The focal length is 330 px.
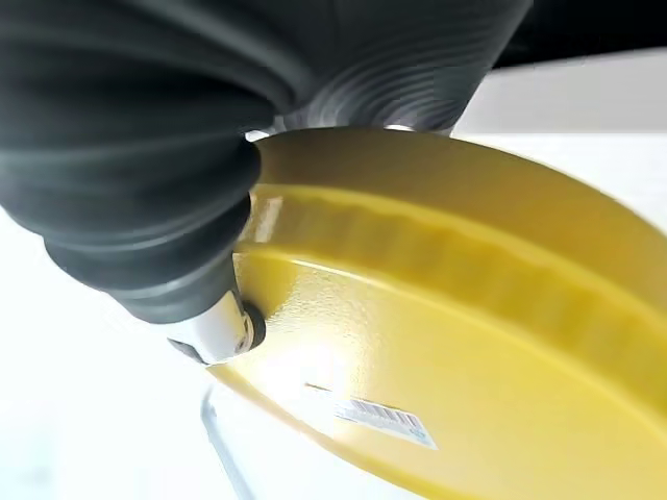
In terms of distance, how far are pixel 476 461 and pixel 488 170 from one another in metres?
0.109

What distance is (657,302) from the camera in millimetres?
62

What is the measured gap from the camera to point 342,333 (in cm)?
9.4

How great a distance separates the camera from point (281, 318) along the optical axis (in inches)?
4.10

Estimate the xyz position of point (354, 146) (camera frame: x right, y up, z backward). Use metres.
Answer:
(0.009, 0.030, -0.081)

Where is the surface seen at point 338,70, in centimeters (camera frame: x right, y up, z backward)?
(0.4, 4.1, -6.8)

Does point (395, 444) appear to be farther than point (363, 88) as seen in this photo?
Yes

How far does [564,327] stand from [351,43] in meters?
0.066

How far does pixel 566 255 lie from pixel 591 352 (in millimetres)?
18

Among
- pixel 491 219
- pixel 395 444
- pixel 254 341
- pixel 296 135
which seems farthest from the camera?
pixel 395 444

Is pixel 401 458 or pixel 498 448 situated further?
pixel 401 458

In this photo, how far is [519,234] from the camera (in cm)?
6.4

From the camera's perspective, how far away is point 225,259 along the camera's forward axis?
2.65 inches

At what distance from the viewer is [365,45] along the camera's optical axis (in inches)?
2.51

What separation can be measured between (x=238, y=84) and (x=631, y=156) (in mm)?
224

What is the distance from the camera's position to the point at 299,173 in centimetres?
8.2

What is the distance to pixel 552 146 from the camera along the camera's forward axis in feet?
0.657
